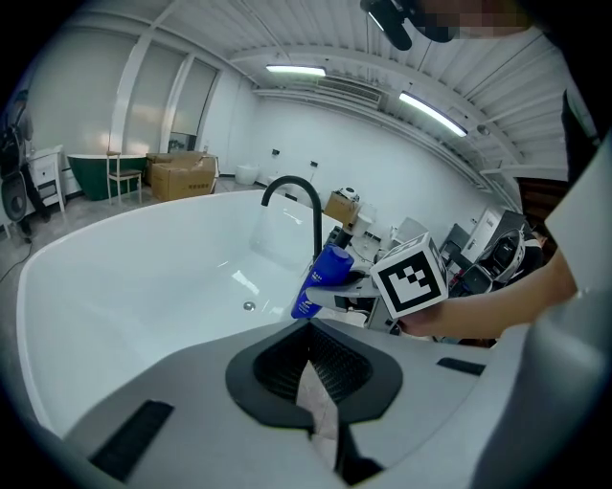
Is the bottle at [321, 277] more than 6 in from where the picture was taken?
Yes

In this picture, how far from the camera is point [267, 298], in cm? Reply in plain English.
The camera is separated from point [267, 298] by 87.3 cm.

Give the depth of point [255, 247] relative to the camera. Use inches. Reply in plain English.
The distance from the camera to point [255, 247] is 48.0 in.

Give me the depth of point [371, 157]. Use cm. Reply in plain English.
Relative to the camera, point [371, 157] sits at a depth of 295.1 cm.

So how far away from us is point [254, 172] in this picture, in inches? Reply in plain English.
The range from the camera to point [254, 172] is 141.1 in.

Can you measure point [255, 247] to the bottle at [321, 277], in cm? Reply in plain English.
The Euclidean distance from point [255, 247] to the bottle at [321, 277] measures 109.6 cm.

